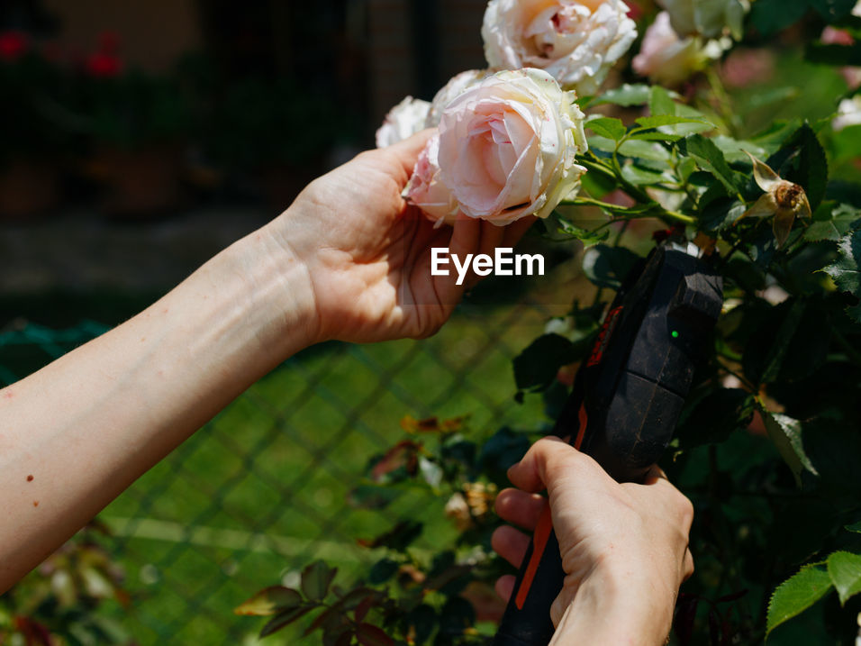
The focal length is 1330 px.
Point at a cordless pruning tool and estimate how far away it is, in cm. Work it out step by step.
Location: (624, 404)
Opposite edges: (513, 642), (693, 255)
Apparent span = √((693 − 513)² + (642 − 255)²) = 427 px
Physical span ≈ 25.0 cm
Depth = focal length × physical span ÷ apparent span = 1330 × 25.0 ÷ 427 = 77.9 cm
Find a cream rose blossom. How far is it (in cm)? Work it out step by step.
Location: (505, 150)
Opposite edges: (422, 207), (575, 99)
Apparent span = √((575 − 422)² + (207 − 99)²) = 187 px
Physical span ≈ 10.4 cm
Depth = focal length × physical span ÷ apparent span = 1330 × 10.4 ÷ 187 = 74.0 cm
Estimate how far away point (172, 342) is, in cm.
85.7
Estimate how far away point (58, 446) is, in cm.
82.1
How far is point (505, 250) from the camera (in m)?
0.853
